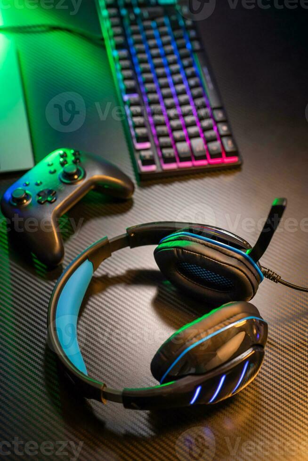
Operator: Whats the length of the headset ear cup at (199, 333)
Measure in m.
Robot: 0.10 meters
Operator: The headset headband less wide than 0.34 meters? True or false?
Robot: true
